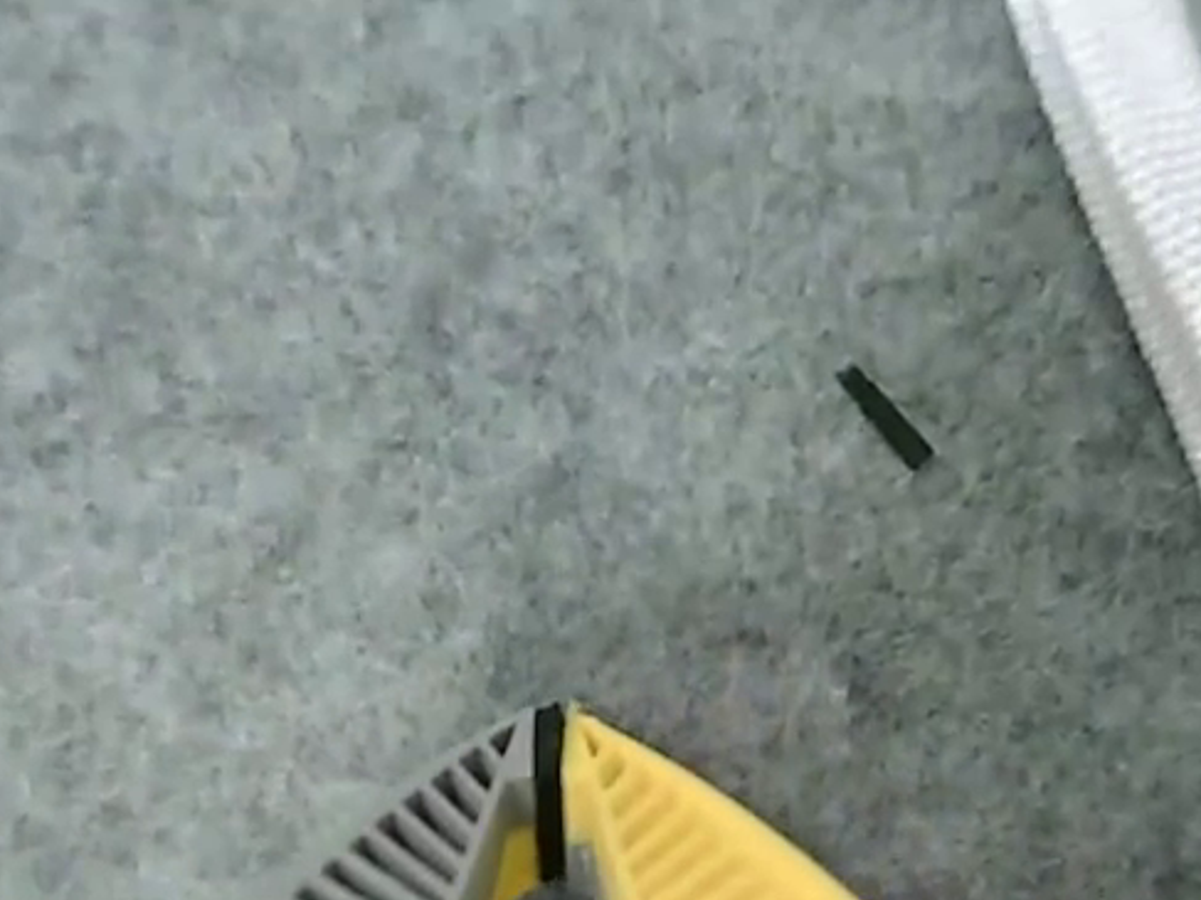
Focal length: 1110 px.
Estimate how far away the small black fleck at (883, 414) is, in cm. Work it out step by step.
Real span ≈ 1.3 cm
Edge pixels: (844, 369), (925, 463)
Span in the image = √((925 - 844)² + (463 - 369)²) = 124 px
Distance = focal length × real span / span in the image = 1110 × 1.3 / 124 = 11.6 cm
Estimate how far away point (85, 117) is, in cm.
11.6
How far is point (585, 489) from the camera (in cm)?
11.8
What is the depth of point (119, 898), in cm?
12.2
